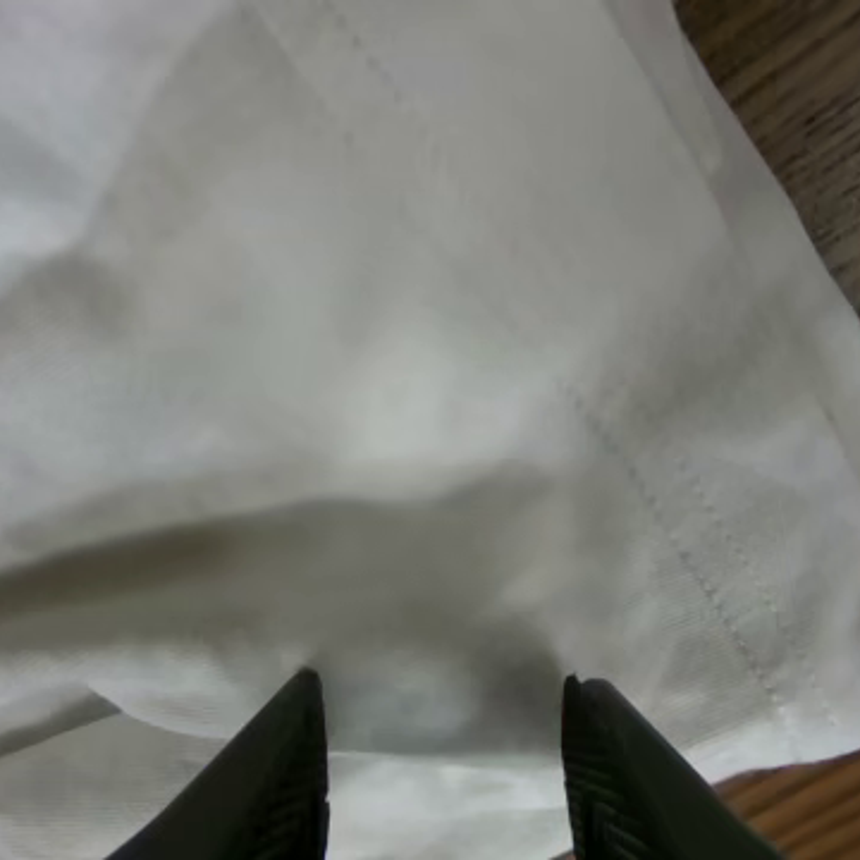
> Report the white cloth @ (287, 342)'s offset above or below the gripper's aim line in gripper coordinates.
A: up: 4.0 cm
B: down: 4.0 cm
A
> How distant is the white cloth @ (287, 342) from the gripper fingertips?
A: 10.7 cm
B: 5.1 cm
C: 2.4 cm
B
